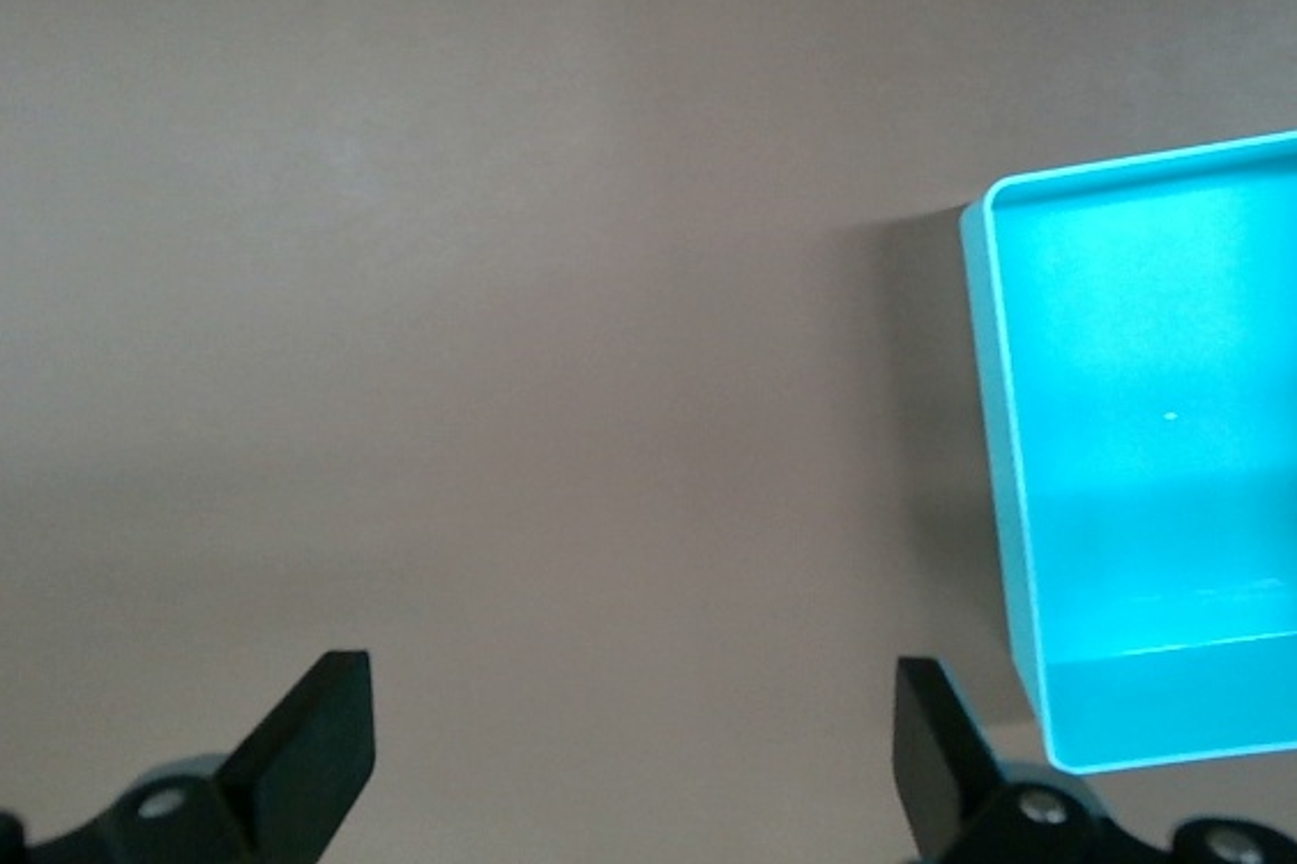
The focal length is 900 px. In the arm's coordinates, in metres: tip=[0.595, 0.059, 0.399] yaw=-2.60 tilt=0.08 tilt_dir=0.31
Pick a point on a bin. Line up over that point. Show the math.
Bin: at (1000, 464)
Going straight down, the gripper lands at: (730, 383)
Gap right in the image ≈ 0.157 m
Gap up in the image ≈ -0.042 m
Image right, in the arm's axes = (cos(yaw), sin(yaw)) = (cos(-2.60), sin(-2.60)) = (-0.857, -0.516)
Image up, in the arm's axes = (-sin(yaw), cos(yaw)) = (0.516, -0.857)
Move = gap right × image right + gap up × image up = 0.157 × (-0.857, -0.516) + (-0.042) × (0.516, -0.857) = (-0.156, -0.045) m
New position = tip + move = (0.595, 0.059) + (-0.156, -0.045) = (0.439, 0.014) m
Distance to move = √((-0.156)² + (-0.045)²) = 0.162 m
Lined up already (within 0.02 m)? 0.162 ≥ 0.02, so no
